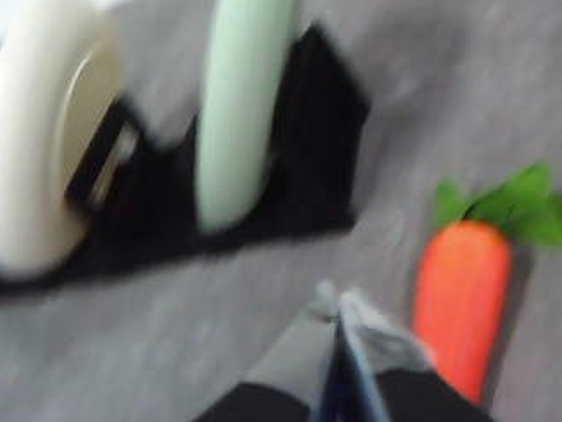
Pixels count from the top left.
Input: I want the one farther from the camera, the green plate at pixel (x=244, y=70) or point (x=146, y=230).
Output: Between the green plate at pixel (x=244, y=70) and point (x=146, y=230), the more distant from the lens is point (x=146, y=230).
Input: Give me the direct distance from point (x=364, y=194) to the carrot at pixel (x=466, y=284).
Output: In the real scene, point (x=364, y=194) and the carrot at pixel (x=466, y=284) are separated by 139 millimetres, point to point.
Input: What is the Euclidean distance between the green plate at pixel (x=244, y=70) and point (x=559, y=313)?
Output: In the real scene, the green plate at pixel (x=244, y=70) and point (x=559, y=313) are separated by 187 millimetres, point to point.
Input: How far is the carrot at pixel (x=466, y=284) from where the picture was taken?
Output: The carrot at pixel (x=466, y=284) sits 351 millimetres from the camera.
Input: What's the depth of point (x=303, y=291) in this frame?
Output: Seen from the camera, point (x=303, y=291) lies at a depth of 450 millimetres.
